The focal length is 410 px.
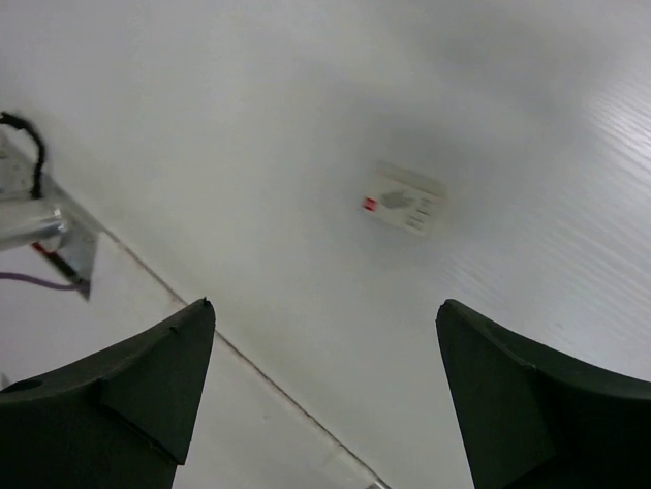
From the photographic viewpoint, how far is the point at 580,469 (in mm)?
66

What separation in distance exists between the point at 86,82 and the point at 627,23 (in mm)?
460

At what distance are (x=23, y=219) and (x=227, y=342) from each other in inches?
11.23

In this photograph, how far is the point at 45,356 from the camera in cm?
66.9

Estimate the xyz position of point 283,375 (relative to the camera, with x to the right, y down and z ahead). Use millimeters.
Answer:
(-42, 132, 409)

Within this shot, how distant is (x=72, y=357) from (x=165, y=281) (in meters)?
0.297

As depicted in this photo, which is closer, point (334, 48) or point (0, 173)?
point (334, 48)

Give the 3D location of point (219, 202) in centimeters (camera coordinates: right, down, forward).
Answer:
(-9.8, -3.9, 38.0)

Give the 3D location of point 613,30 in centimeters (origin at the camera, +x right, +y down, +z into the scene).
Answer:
(15.0, -11.1, 20.8)

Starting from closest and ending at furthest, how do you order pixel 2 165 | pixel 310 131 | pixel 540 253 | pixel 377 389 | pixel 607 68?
pixel 607 68, pixel 540 253, pixel 310 131, pixel 377 389, pixel 2 165

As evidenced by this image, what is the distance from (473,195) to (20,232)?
50.0 cm

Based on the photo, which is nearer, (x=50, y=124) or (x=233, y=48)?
(x=233, y=48)

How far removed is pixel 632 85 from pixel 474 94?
3.17 inches

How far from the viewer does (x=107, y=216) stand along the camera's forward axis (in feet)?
1.556

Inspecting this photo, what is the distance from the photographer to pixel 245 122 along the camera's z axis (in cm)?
33.9

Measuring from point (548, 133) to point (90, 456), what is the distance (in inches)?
10.21

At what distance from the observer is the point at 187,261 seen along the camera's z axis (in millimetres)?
428

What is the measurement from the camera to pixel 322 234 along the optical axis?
1.098 feet

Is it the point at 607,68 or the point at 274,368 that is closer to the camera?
the point at 607,68

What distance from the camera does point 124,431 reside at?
8.4 cm

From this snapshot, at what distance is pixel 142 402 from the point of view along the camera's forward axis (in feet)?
0.300

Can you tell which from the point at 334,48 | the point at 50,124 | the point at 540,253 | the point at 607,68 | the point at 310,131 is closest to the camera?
the point at 607,68

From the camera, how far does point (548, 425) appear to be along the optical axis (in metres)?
0.074
